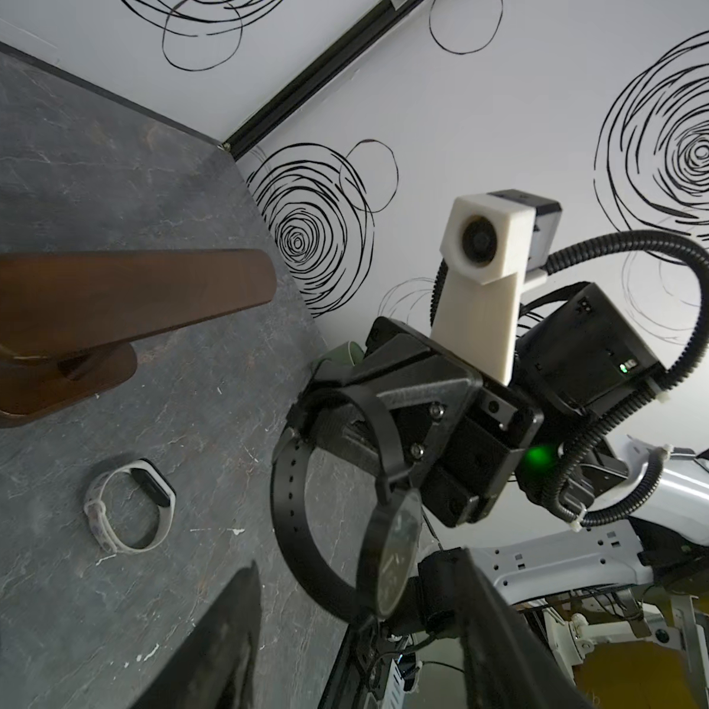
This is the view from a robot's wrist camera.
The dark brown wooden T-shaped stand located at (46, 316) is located seventeen centimetres from the end effector's fingertips.
